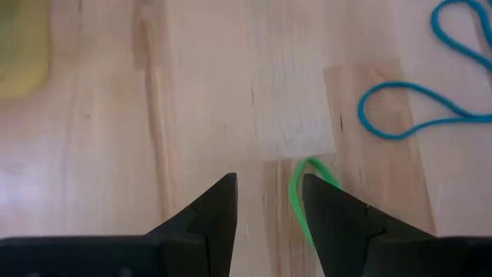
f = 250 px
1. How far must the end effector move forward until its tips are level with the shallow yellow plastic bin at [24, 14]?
roughly 74 millimeters
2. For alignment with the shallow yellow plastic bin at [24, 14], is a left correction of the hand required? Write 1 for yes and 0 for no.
1
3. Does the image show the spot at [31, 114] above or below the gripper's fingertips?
above
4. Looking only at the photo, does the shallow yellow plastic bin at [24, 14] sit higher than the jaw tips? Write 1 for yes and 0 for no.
1
